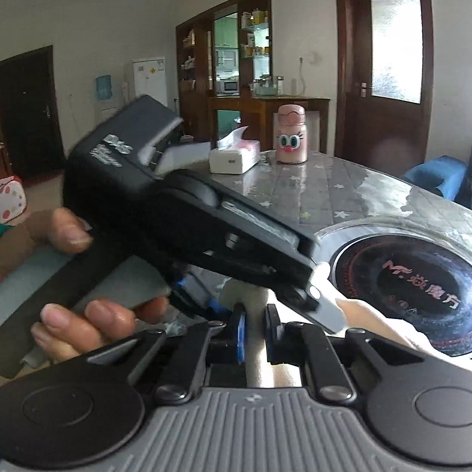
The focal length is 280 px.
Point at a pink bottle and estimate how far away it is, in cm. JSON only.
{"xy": [290, 132], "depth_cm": 66.7}
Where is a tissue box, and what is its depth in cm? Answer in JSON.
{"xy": [235, 156], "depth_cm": 61.3}
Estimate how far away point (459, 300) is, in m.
0.267
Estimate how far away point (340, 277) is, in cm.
32.2
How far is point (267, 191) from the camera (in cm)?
54.2
